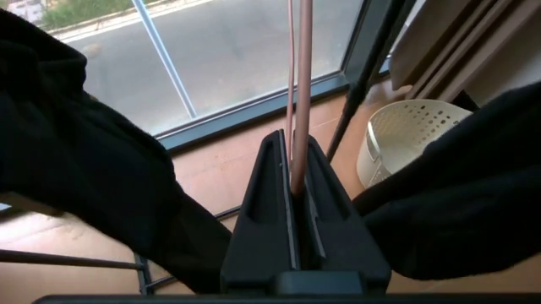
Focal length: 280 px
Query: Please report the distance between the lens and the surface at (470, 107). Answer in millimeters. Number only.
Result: 1255
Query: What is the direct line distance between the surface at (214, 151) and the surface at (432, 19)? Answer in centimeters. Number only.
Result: 105.5
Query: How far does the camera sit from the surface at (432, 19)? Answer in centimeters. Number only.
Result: 103.3
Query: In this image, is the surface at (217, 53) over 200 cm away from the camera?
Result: nope
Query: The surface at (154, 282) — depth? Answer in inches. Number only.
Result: 42.6
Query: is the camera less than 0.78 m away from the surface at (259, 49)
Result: nope
